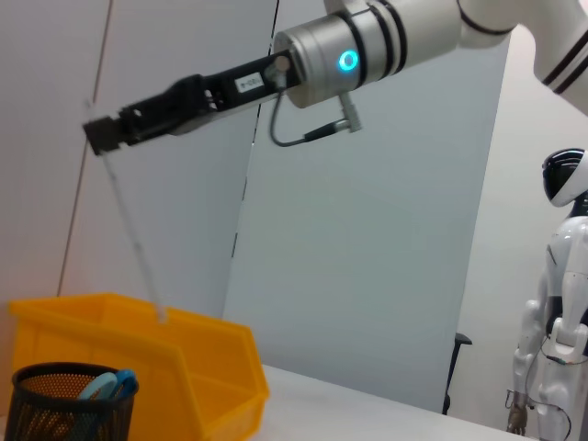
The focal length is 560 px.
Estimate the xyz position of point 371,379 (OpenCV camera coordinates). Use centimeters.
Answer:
(14.0, 26.2, 93.4)

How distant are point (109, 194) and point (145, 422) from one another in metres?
0.28

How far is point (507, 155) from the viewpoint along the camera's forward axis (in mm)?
2581

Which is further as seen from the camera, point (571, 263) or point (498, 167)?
point (498, 167)

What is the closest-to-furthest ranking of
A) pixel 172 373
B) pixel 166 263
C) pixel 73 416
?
pixel 73 416 < pixel 172 373 < pixel 166 263

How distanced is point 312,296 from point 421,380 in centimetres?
22.4

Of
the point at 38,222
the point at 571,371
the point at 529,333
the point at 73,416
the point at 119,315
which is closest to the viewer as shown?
the point at 73,416

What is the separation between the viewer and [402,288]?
933mm

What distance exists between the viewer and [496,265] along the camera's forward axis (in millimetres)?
2566

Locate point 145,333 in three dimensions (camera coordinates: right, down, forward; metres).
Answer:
(-0.155, 0.121, 0.615)

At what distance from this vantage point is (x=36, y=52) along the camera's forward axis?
518 mm

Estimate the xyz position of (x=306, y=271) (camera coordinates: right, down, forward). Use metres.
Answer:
(0.032, 0.084, 0.955)

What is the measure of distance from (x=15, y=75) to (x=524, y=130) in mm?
2464

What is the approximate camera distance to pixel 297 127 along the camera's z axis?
96.4 centimetres

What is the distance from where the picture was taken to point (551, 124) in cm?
252.3

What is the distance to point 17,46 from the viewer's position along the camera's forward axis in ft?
1.63

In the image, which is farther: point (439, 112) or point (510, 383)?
point (510, 383)

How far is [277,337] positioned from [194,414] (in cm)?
51.6

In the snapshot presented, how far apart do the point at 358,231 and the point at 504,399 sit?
192.6 cm

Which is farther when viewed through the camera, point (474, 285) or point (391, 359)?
point (474, 285)

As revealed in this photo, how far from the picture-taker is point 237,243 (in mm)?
976

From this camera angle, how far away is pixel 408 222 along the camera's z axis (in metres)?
0.93

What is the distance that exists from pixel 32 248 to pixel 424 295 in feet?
2.01
